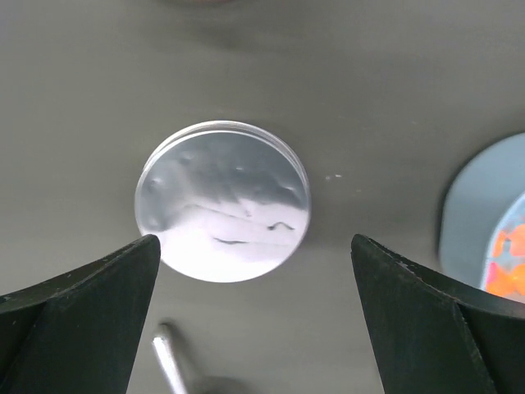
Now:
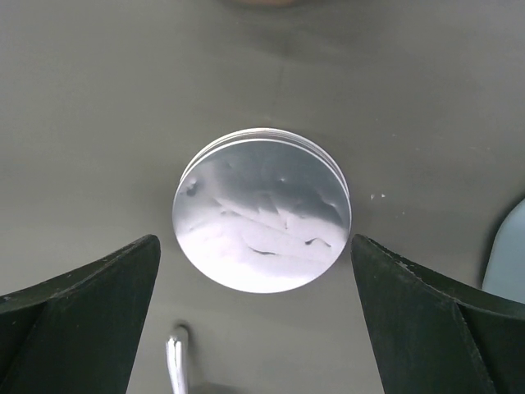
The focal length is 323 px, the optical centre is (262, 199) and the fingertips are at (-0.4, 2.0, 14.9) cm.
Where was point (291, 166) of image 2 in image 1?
[246, 155]
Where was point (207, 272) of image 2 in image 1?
[176, 266]
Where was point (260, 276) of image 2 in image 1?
[229, 265]
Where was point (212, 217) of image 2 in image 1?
[175, 211]
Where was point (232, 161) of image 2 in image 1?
[189, 155]
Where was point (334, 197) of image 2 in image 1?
[291, 181]
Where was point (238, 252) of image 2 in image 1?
[205, 244]
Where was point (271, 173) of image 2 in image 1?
[227, 164]
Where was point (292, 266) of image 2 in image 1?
[259, 252]
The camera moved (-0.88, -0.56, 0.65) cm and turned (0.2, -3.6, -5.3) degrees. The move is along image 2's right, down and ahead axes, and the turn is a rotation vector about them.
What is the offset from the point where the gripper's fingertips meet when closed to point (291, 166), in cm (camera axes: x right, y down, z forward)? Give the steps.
Match in image 1: (246, 155)
Lens distortion: small
Corrected for the turn = (246, 155) rotated by (-0.2, 3.6, 5.3) degrees = (270, 156)
Shift in x = 270 − 291 = -21 px
Pixels from centre = 270 − 262 = 8 px
Depth = (focal length × move right − pixels from centre × move ahead) ÷ shift = (323 × (-0.88) − 8 × 0.65) ÷ (-21) = (-284.24 − 5.2) ÷ (-21) = -289.44 ÷ (-21) = 13.8 cm
Right of the camera = (x − centre x) × depth ÷ focal length = (291 − 262) × 13.8 ÷ 323 = 1.2 cm
Down from the camera = (y − centre y) × depth ÷ focal length = (166 − 199) × 13.8 ÷ 323 = -1.4 cm
Offset = (right, down, depth) − fingertips = (1.2, -1.4, 13.8) − (-0.4, 2.0, 14.9) = (1.6, -3.4, -1.1) cm
Between the fingers? no
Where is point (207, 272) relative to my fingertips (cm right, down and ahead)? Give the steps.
Match in image 1: (176, 266)
Lens distortion: small
Corrected for the turn = (176, 266) rotated by (-0.2, 3.6, 5.3) degrees = (192, 259)
Shift in x = 192 − 207 = -15 px
Pixels from centre = 192 − 262 = -70 px
Depth = (focal length × move right − pixels from centre × move ahead) ÷ shift = (323 × (-0.88) − (-70) × 0.65) ÷ (-15) = (-284.24 − (-45.5)) ÷ (-15) = -238.74 ÷ (-15) = 15.9 cm
Right of the camera = (x − centre x) × depth ÷ focal length = (207 − 262) × 15.9 ÷ 323 = -2.7 cm
Down from the camera = (y − centre y) × depth ÷ focal length = (272 − 199) × 15.9 ÷ 323 = 3.6 cm
Offset = (right, down, depth) − fingertips = (-2.7, 3.6, 15.9) − (-0.4, 2.0, 14.9) = (-2.3, 1.6, 1.0) cm
Between the fingers? no
